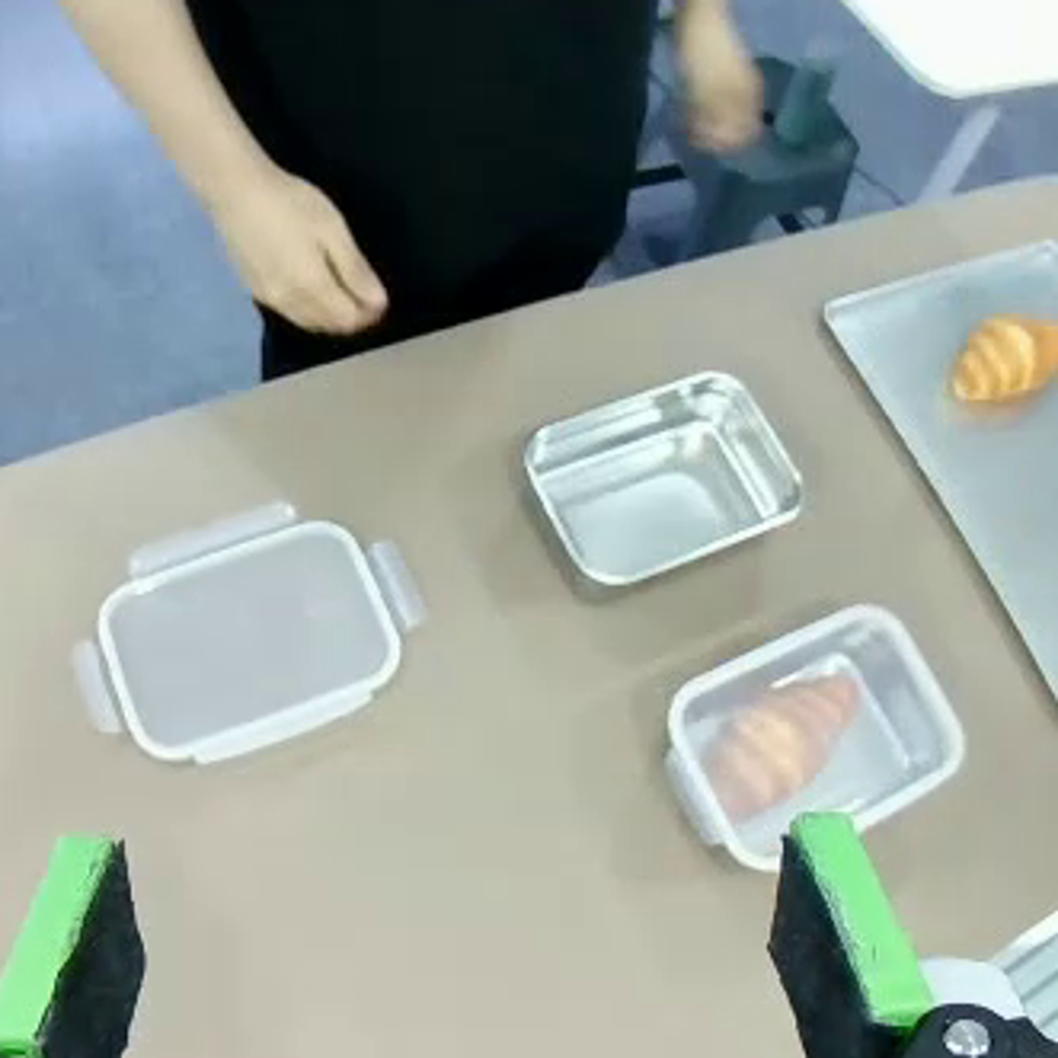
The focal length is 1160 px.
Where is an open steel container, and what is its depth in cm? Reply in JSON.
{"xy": [666, 481], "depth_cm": 85.9}
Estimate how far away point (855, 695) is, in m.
0.784
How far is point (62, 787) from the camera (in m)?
0.711
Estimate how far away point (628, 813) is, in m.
0.743
